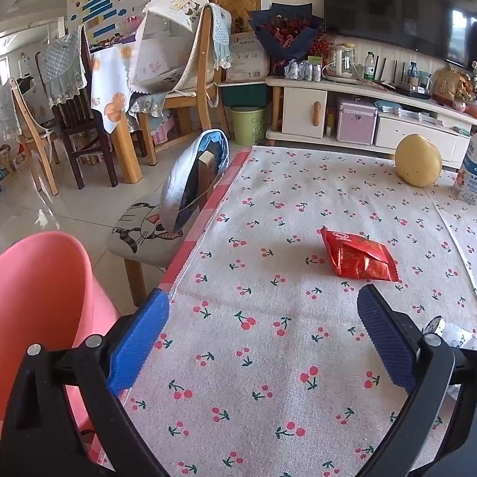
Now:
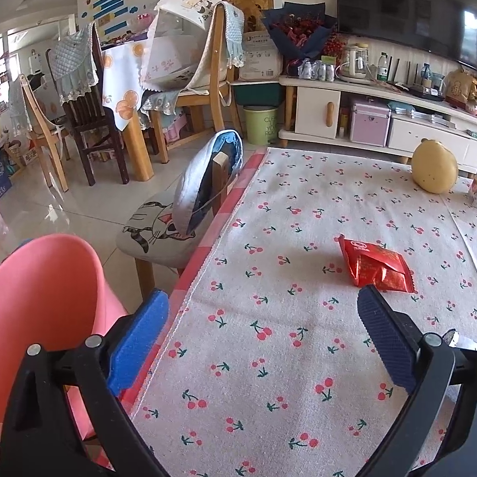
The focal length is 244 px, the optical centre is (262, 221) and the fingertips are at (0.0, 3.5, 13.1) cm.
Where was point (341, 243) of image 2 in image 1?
[323, 234]
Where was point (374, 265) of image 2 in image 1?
[356, 255]
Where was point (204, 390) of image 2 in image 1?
[190, 380]
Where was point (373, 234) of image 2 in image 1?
[356, 226]
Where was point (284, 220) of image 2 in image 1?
[268, 214]
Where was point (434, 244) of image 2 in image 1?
[418, 235]
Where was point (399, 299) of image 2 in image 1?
[383, 288]
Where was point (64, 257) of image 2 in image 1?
[55, 255]
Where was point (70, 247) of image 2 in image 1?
[61, 245]
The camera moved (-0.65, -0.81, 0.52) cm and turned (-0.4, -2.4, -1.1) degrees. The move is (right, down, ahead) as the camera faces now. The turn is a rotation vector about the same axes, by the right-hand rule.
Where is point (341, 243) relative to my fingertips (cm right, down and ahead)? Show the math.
Same point in image 1: (323, 234)
Lens distortion: small
Corrected for the turn = (323, 234) rotated by (0.4, 2.4, 1.1) degrees = (334, 234)
Parallax in y = 234 - 243 = -9 px, too small to triangulate
Estimated depth ≈ 21.8 cm
Right of the camera ≈ 7.3 cm
Down from the camera ≈ 2.0 cm
Offset = (right, down, depth) - fingertips = (7.3, 2.0, 21.8) - (0.0, 3.5, 13.1) = (7.3, -1.5, 8.7) cm
Is that point where the fingertips would close? no
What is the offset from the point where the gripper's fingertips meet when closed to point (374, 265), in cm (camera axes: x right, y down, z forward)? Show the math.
Same point in image 1: (356, 255)
Lens distortion: too large to triangulate
Estimated depth ≈ 19.5 cm
Right of the camera ≈ 9.7 cm
Down from the camera ≈ 3.8 cm
Offset = (right, down, depth) - fingertips = (9.7, 3.8, 19.5) - (0.0, 3.5, 13.1) = (9.7, 0.3, 6.4) cm
Is that point where the fingertips would close? no
